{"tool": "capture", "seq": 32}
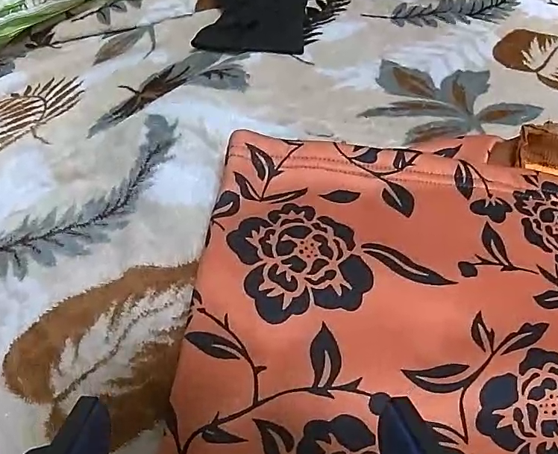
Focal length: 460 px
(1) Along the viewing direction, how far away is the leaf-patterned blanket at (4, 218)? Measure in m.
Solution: about 0.328 meters
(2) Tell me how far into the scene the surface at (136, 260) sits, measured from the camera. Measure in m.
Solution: about 0.282 meters
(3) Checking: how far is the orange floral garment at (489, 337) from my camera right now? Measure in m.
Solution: about 0.203 meters
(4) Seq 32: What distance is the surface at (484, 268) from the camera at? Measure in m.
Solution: about 0.231 meters
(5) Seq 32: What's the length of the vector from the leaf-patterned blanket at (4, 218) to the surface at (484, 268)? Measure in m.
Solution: about 0.350 meters
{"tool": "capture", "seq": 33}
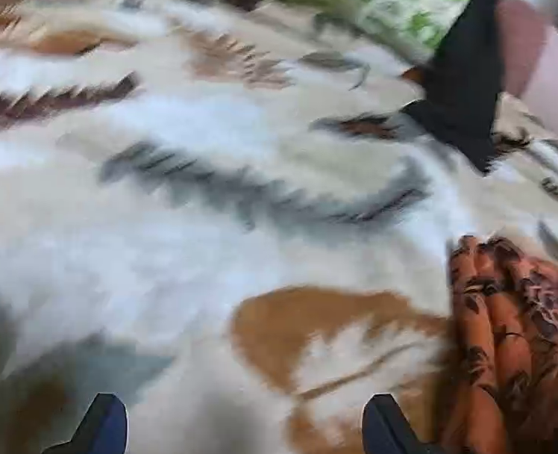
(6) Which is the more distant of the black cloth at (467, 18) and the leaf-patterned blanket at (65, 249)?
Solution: the black cloth
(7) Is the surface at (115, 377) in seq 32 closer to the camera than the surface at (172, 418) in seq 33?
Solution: nope
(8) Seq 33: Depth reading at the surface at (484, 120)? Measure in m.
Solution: about 0.526 meters
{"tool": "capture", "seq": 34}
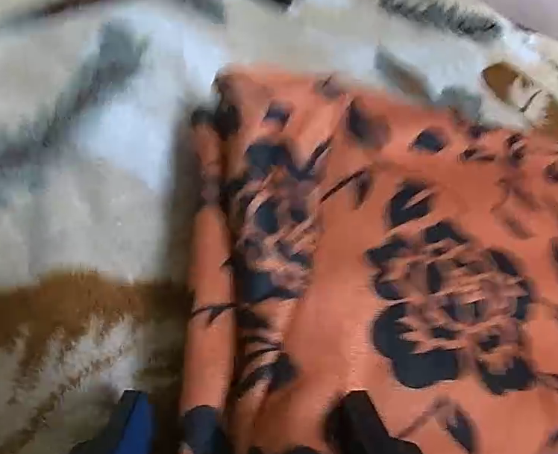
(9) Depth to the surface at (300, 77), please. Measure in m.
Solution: about 0.184 meters
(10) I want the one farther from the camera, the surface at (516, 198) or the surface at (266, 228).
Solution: the surface at (516, 198)
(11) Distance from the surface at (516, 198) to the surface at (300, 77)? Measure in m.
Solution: about 0.115 meters
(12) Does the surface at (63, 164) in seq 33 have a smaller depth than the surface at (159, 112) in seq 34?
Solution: nope
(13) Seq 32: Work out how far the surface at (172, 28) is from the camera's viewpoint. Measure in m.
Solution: about 0.488 meters
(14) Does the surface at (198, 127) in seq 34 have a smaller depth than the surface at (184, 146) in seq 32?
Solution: yep
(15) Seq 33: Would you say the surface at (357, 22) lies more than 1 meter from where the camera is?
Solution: nope
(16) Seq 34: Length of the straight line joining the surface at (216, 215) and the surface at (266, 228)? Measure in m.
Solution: about 0.019 meters
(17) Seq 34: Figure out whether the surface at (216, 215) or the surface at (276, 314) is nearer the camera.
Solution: the surface at (276, 314)
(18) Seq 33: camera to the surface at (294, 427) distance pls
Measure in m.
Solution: about 0.181 meters
